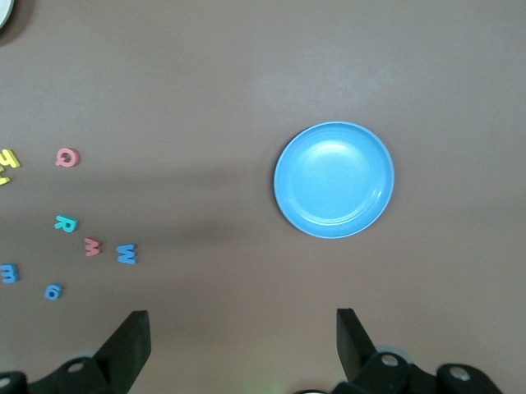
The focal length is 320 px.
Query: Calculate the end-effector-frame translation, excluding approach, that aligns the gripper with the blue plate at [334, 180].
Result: Right 0.133m, then up 0.046m
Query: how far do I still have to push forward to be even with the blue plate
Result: ~0.388m
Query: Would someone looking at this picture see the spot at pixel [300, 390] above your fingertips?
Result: No
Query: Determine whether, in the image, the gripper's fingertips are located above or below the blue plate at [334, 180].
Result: Below
